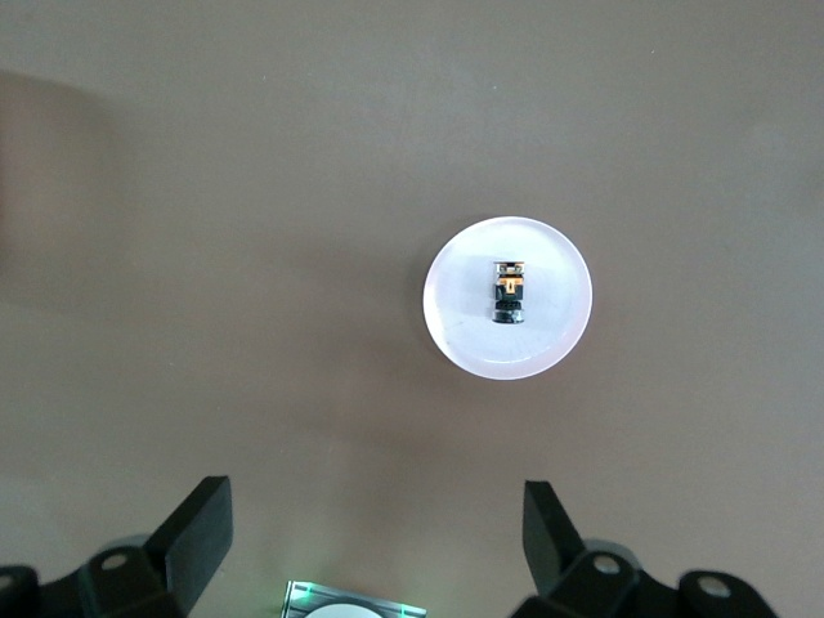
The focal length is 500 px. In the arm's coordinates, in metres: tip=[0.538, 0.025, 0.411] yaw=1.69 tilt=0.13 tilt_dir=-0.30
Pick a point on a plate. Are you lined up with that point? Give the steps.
Plate: at (493, 350)
Where the gripper would land: (420, 279)
Gap right in the image ≈ 0.084 m
Gap up in the image ≈ -0.084 m
Image right, in the arm's axes = (cos(yaw), sin(yaw)) = (cos(1.69), sin(1.69)) = (-0.119, 0.993)
Image up, in the arm's axes = (-sin(yaw), cos(yaw)) = (-0.993, -0.119)
Move = gap right × image right + gap up × image up = 0.084 × (-0.119, 0.993) + (-0.084) × (-0.993, -0.119) = (0.073, 0.093) m
Goal = tip + move = (0.538, 0.025) + (0.073, 0.093) = (0.611, 0.118) m
Distance to move = √(0.073² + 0.093²) = 0.118 m
Lined up (within 0.02 m)? 0.118 ≥ 0.02, so no
